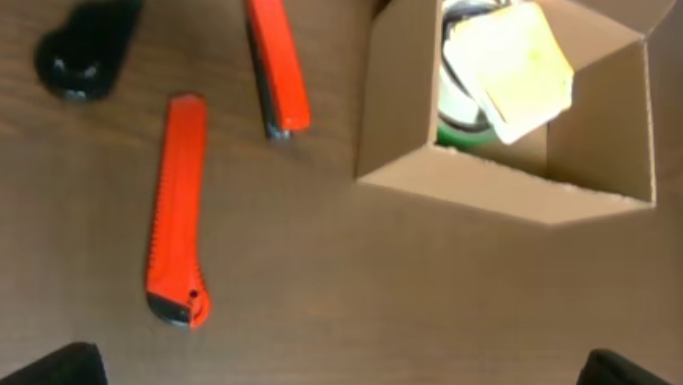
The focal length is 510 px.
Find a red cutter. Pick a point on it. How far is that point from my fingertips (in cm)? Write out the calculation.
Where the fingertips would meet: pixel (332, 372), depth ≈ 9.5 cm
Red cutter: pixel (175, 286), depth ≈ 29.8 cm
Forward = object depth - fingertip depth = 29.8 - 9.5 = 20.3 cm
Right of the fingertips ≈ -9.4 cm
Down from the fingertips ≈ 2.2 cm
Distance = √(forward² + right² + down²) = √(20.3² + (-9.4)² + 2.2²) = 22.5 cm
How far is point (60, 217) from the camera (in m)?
0.296
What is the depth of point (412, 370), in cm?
36.9
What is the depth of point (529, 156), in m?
0.448
